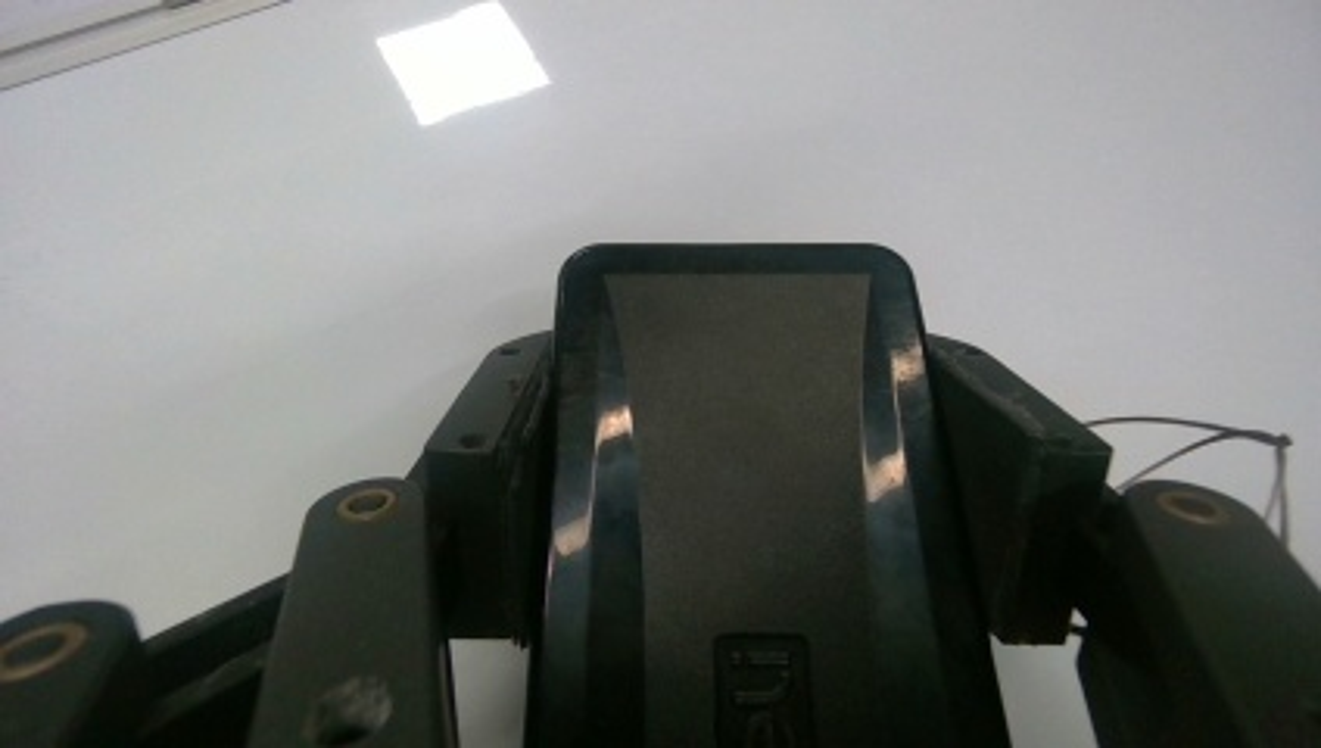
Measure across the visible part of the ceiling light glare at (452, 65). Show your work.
True span ≈ 3.6 cm
Endpoints: (400, 83), (527, 41)
Span in pixels = √((527 − 400)² + (83 − 41)²) = 134 px
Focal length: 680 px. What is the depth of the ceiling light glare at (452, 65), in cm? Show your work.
Depth = focal length × true span / span in pixels = 680 × 3.6 / 134 = 18.3 cm
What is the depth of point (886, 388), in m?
0.089
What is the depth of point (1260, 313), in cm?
14.9
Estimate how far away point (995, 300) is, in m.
0.149
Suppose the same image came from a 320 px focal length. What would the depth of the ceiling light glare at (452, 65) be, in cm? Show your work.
Depth = focal length × true span / span in pixels = 320 × 3.6 / 134 = 8.6 cm
